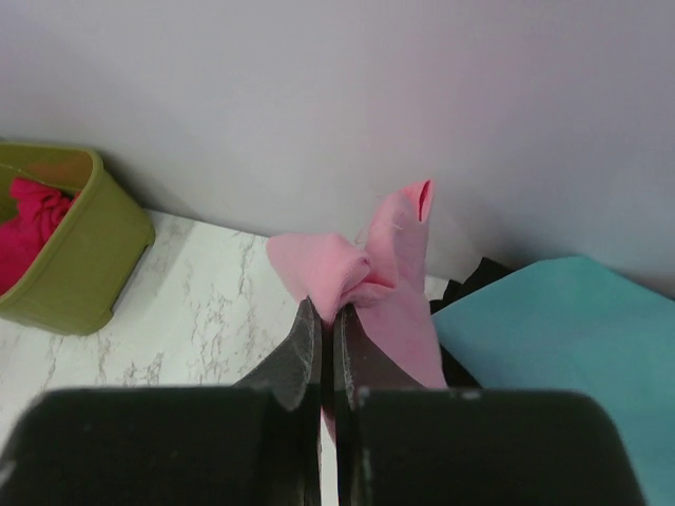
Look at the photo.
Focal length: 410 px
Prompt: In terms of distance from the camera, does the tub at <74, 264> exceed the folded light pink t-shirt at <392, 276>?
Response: Yep

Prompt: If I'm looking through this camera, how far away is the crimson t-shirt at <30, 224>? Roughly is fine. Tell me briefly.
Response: Close to 29 inches.

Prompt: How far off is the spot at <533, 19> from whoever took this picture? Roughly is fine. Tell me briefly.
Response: Depth: 9 inches.

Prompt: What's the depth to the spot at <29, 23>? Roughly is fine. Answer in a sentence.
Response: The depth is 16 inches.

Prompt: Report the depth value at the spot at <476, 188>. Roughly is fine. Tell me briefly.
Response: 15 inches, roughly.

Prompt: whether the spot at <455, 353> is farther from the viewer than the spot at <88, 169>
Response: Nope

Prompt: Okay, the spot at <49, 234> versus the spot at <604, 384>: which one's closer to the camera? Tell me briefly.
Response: Closer: the spot at <604, 384>

